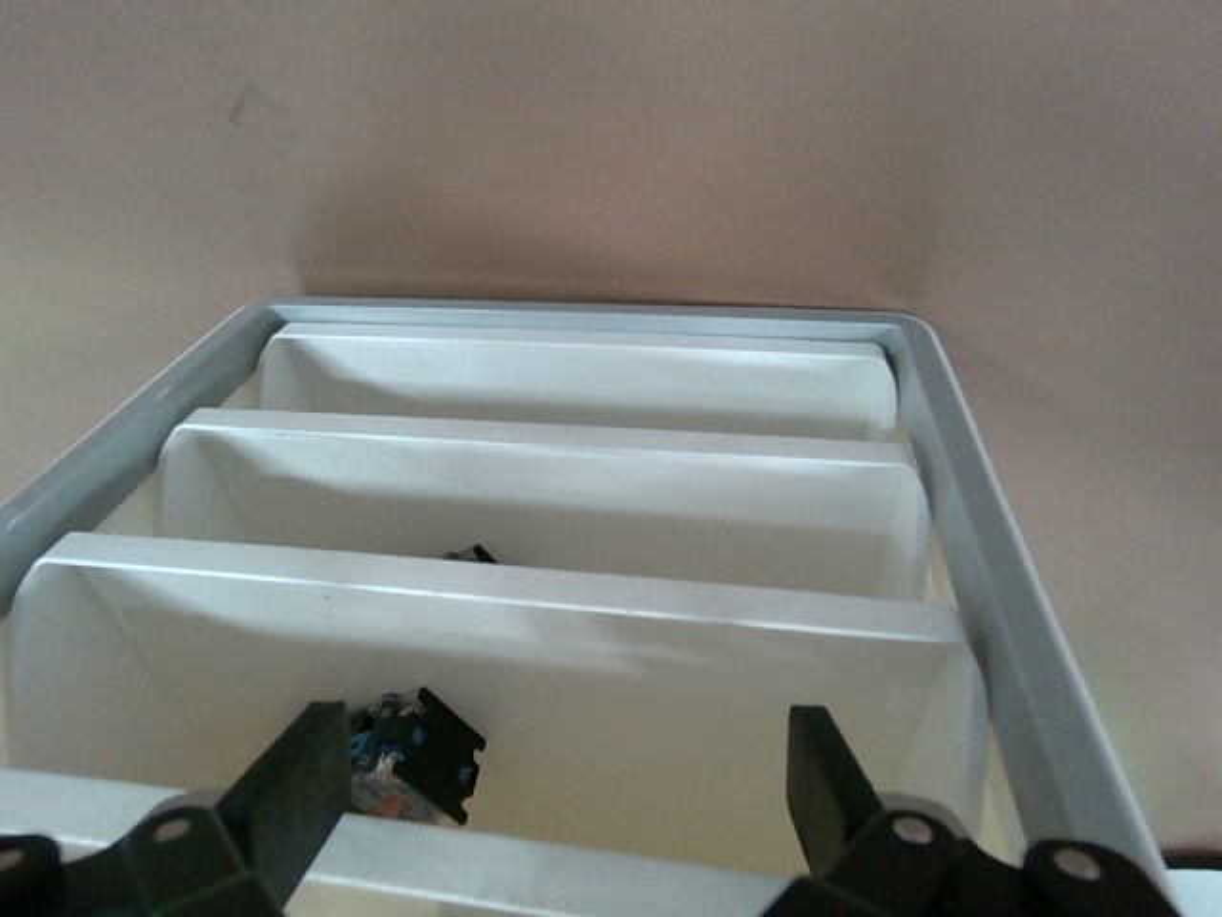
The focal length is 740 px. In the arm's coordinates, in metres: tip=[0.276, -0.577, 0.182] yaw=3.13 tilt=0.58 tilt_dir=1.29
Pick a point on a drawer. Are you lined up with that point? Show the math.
Drawer: pixel (573, 874)
Where the gripper would land: (603, 607)
Offset right in the image ≈ 0.005 m (measured in the arm's xy plane; from this camera angle, the point appears left of the landing spot)
Offset up in the image ≈ -0.007 m
Image right, in the arm's axes = (cos(yaw), sin(yaw)) = (cos(3.13), sin(3.13)) = (-1.000, 0.012)
Image up, in the arm's axes = (-sin(yaw), cos(yaw)) = (-0.012, -1.000)
Move = offset right × image right + offset up × image up = 0.005 × (-1.000, 0.012) + (-0.007) × (-0.012, -1.000) = (-0.005, 0.007) m
Goal = tip + move = (0.276, -0.577) + (-0.005, 0.007) = (0.271, -0.570) m
Length of the move = √((-0.005)² + 0.007²) = 0.009 m
Lined up (within 0.02 m)? 0.009 < 0.02, so yes
